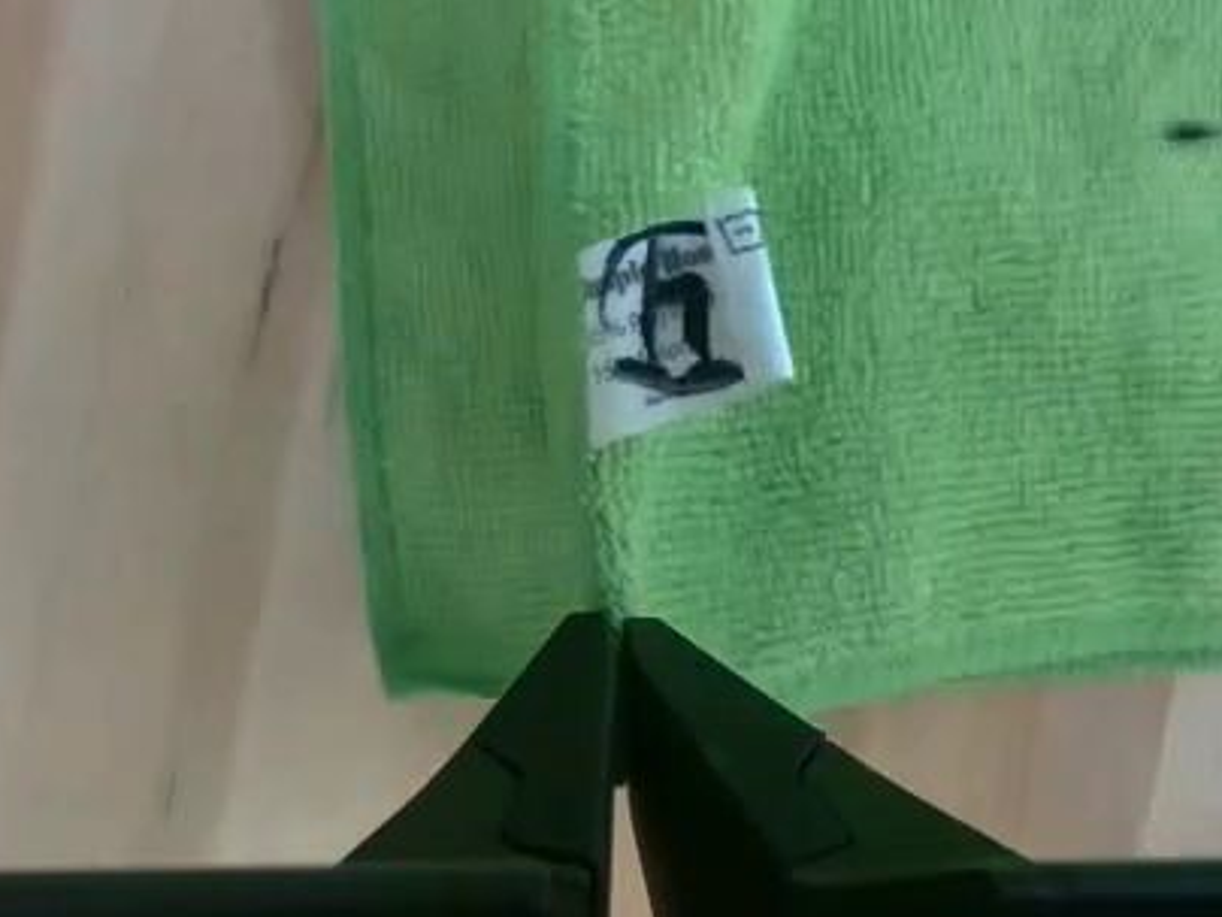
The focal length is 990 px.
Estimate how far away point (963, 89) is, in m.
0.133
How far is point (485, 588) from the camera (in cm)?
13.8
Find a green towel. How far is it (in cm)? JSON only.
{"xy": [1132, 170], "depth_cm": 13.4}
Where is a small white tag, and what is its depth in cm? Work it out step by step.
Position in the image: (688, 352)
Opposite edges: (587, 344), (772, 284)
Span in pixels = √((772 - 587)² + (344 - 284)²) = 194 px
Real span ≈ 2.6 cm
Distance from the camera = focal length · real span / span in pixels = 990 · 2.6 / 194 = 13.3 cm
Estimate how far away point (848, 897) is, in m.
0.050
